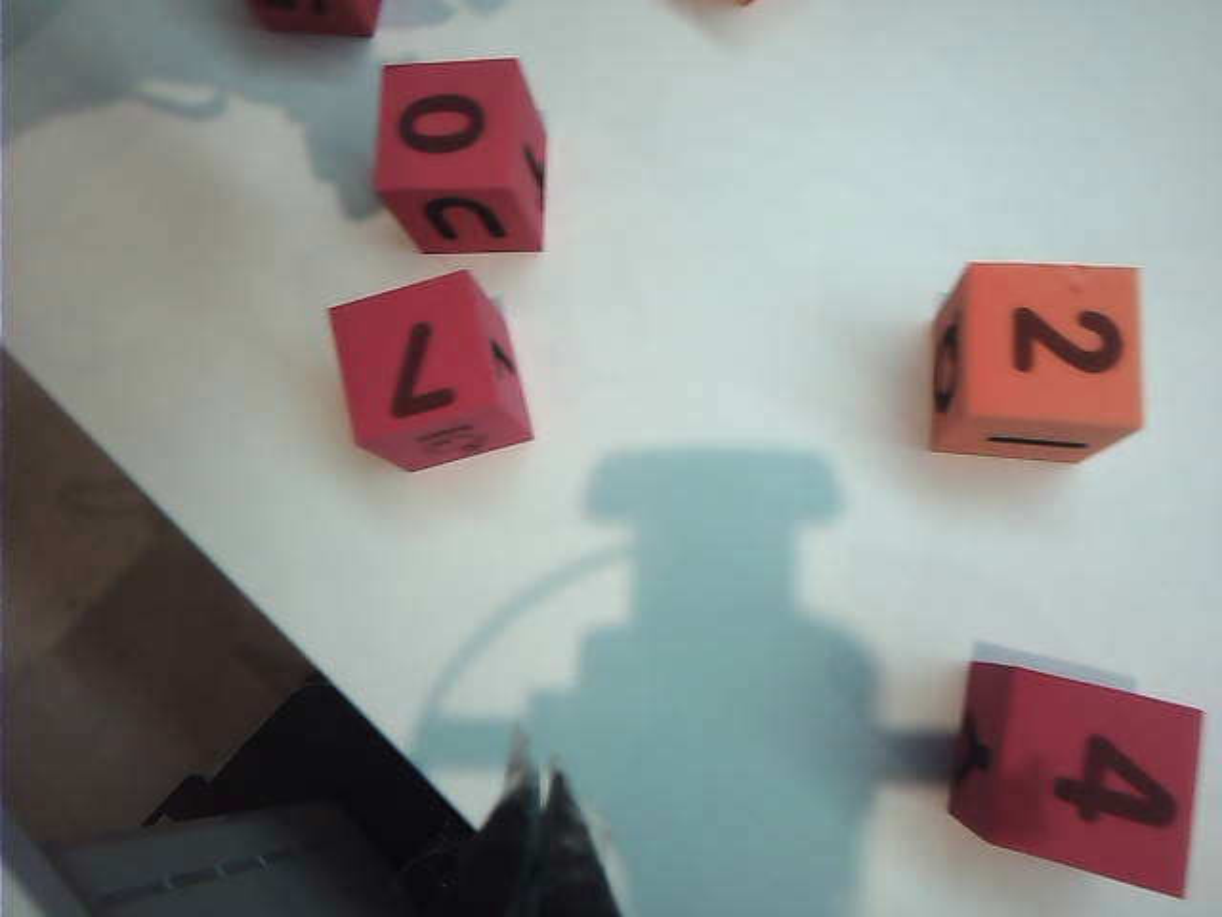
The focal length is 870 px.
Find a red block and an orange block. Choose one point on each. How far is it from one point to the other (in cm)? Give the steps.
Red block: pixel (426, 352), depth ≈ 29.1 cm
Orange block: pixel (1037, 342), depth ≈ 26.6 cm
Gap across the image ≈ 19.2 cm
Depth gap = 29.1 - 26.6 = 2.5 cm
Distance = sqrt(gap across the image^2 + depth gap^2) = sqrt(19.2^2 + 2.5^2) = 19.4 cm
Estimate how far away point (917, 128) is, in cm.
34.0
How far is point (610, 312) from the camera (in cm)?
34.0
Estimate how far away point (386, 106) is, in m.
0.313
